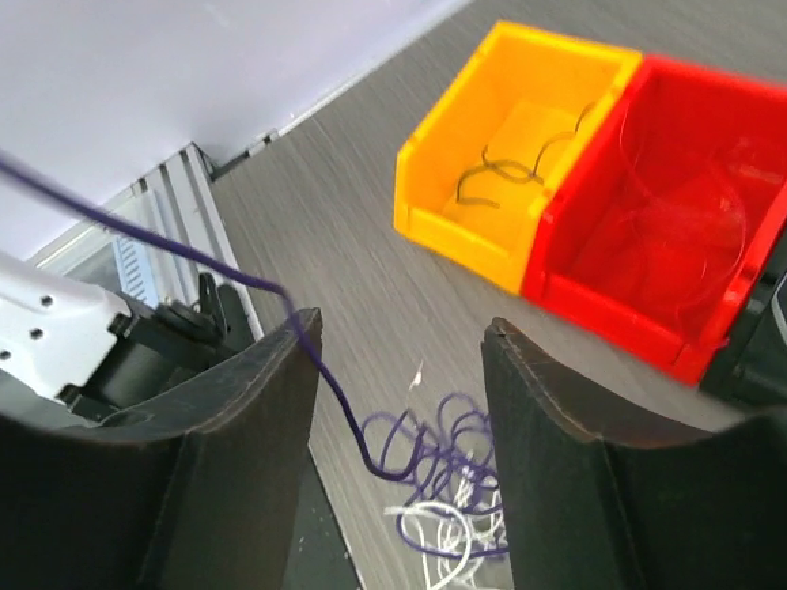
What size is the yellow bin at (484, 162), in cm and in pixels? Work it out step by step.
Actual span: about 18.3 cm
Opposite edges: (442, 254), (557, 36)
Span in pixels = sqrt((557 - 442)^2 + (254 - 36)^2) = 246 px
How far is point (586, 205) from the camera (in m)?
0.360
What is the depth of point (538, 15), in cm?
51.4
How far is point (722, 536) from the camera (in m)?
0.040
